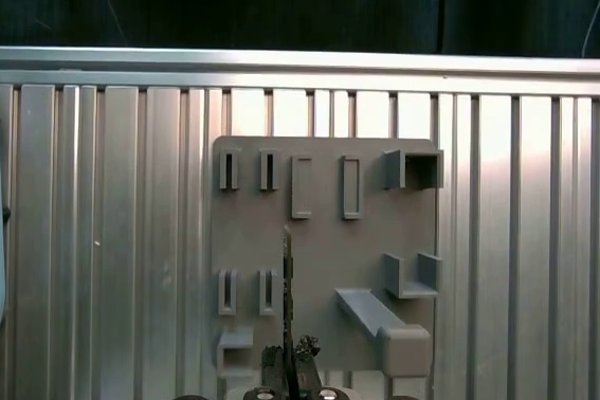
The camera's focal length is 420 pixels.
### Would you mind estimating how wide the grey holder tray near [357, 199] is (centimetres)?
roughly 20.0 cm

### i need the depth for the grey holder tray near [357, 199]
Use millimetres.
That's 381 mm.

